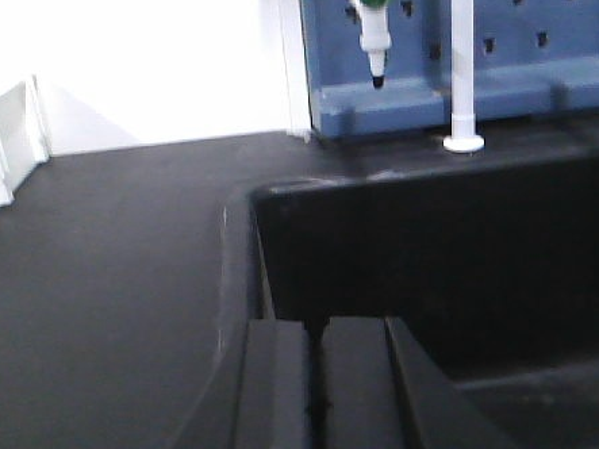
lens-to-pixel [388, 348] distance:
4.4 inches
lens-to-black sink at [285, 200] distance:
27.4 inches
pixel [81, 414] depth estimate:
16.1 inches
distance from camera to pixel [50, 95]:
33.6 inches
